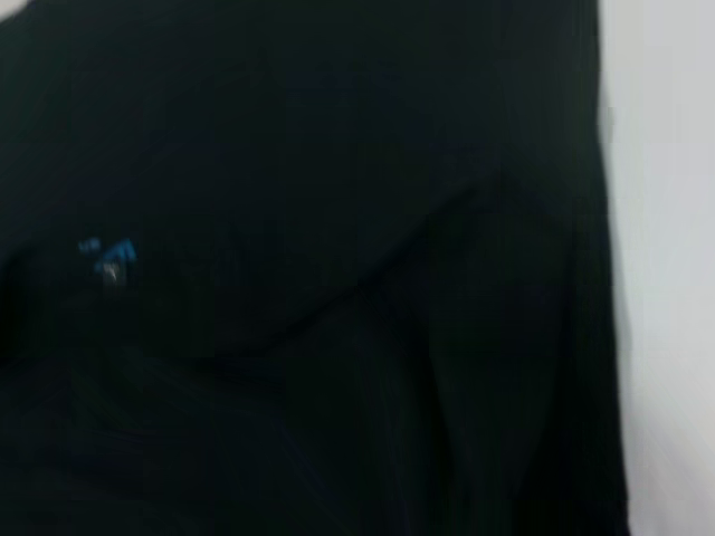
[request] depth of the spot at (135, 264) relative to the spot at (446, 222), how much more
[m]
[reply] roughly 0.095 meters
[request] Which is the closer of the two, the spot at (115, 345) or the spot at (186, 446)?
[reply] the spot at (186, 446)
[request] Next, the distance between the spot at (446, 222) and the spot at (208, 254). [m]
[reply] roughly 0.136 meters
